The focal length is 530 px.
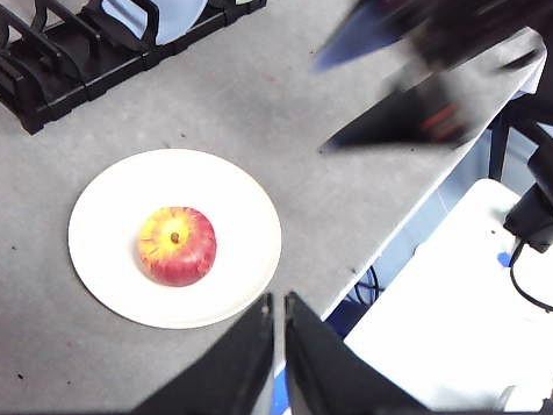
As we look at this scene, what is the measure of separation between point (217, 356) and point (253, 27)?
702 millimetres

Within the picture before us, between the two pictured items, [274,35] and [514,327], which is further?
[274,35]

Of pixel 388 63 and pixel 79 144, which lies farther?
pixel 388 63

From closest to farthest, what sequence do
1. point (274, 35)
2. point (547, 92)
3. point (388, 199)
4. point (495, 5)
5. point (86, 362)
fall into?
point (495, 5)
point (86, 362)
point (388, 199)
point (274, 35)
point (547, 92)

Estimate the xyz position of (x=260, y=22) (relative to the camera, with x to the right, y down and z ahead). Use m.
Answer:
(-0.022, -0.263, 0.749)

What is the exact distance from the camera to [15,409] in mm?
418

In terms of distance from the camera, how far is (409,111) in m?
0.338

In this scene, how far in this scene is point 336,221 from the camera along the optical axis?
0.578 meters

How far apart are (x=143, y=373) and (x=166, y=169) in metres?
0.213

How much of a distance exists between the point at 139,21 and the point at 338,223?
35.7 centimetres

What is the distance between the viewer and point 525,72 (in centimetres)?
80.9

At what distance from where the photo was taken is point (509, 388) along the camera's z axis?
0.391m

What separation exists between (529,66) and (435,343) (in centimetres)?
52.4

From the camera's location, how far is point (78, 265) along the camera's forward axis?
477mm

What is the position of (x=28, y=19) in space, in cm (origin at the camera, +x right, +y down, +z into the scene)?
(-31.1, -23.6, 66.5)

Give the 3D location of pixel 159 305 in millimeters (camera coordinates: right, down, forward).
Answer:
(-105, 88, 478)

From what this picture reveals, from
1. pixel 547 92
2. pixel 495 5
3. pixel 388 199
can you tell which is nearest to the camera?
pixel 495 5

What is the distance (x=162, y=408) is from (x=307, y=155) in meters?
0.556

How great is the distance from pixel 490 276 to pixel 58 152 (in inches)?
18.91

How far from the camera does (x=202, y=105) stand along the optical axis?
2.095ft

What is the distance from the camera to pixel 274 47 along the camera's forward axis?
72.5cm

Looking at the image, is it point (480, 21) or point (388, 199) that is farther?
point (388, 199)

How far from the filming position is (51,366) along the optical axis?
0.440 metres
